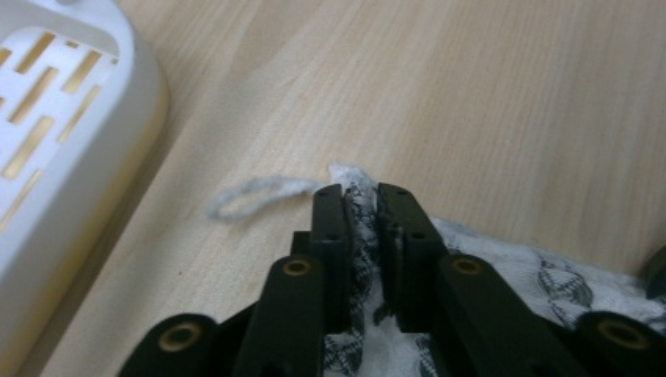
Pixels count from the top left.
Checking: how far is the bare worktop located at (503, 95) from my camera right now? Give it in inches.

It's roughly 5.2 in from the lens.

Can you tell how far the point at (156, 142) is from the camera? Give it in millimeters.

Maybe 119 mm.

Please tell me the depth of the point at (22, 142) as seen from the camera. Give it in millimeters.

Roughly 104 mm from the viewpoint.

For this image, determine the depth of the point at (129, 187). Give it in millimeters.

That's 113 mm.

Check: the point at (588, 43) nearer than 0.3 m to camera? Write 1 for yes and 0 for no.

1

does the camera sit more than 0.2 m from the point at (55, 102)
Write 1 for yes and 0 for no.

0

